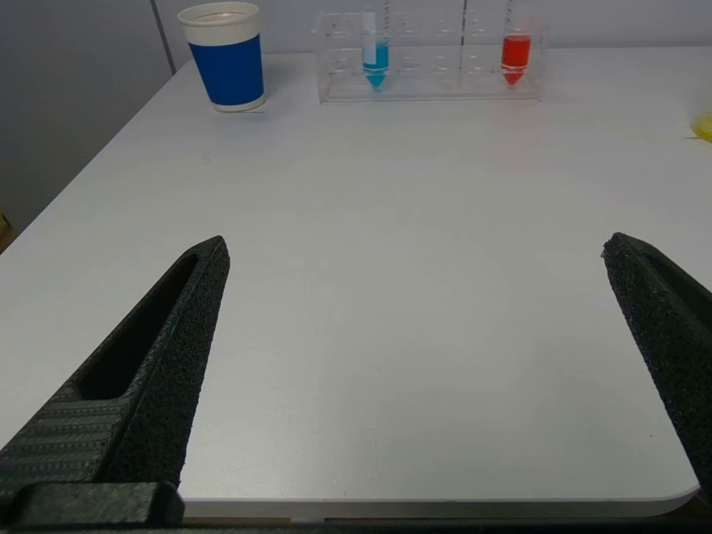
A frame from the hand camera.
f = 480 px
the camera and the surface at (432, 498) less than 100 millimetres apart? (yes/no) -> No
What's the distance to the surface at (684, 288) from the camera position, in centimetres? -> 9.2
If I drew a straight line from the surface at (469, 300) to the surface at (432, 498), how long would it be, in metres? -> 0.126
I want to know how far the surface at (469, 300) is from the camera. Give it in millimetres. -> 299
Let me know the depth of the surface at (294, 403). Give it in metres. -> 0.254
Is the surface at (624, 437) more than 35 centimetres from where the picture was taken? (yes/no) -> No
